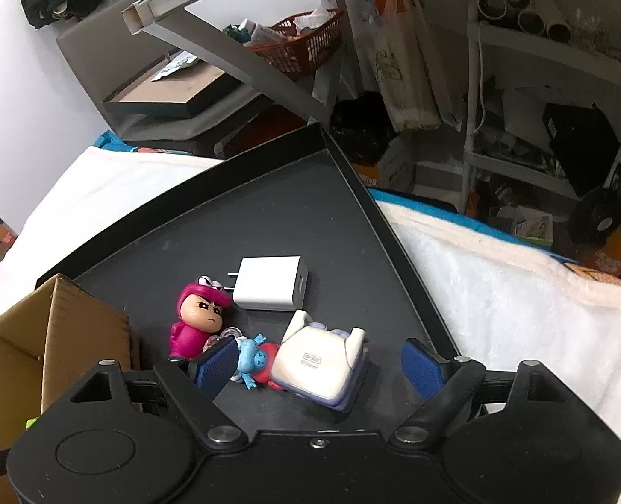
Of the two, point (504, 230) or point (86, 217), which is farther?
point (504, 230)

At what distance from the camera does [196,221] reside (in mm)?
289

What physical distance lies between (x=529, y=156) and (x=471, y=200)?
0.205m

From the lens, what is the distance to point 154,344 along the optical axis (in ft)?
0.738

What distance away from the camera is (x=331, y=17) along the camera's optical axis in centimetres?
44.8

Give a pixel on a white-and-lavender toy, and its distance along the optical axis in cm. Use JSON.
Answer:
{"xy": [319, 364], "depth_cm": 14.8}

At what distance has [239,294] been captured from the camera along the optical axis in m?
0.209

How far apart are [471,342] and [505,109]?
51.7 cm

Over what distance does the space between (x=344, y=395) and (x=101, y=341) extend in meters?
0.164

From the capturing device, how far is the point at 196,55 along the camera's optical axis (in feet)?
1.174

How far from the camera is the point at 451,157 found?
28.37 inches

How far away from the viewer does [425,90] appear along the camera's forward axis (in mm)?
448

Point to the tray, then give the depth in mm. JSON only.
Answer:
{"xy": [310, 223], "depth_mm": 248}

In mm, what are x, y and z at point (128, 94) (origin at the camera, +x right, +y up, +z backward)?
(-445, 389, -618)

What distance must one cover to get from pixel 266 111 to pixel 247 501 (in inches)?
26.62

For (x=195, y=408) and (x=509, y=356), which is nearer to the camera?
(x=195, y=408)

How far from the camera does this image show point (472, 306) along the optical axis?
0.565ft

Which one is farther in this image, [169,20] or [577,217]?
[577,217]

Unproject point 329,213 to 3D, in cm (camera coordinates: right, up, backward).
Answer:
(1.5, 3.0, -25.0)

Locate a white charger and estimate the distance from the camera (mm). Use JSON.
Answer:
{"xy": [272, 289], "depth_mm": 203}

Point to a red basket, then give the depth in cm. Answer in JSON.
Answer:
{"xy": [306, 48], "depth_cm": 43.1}
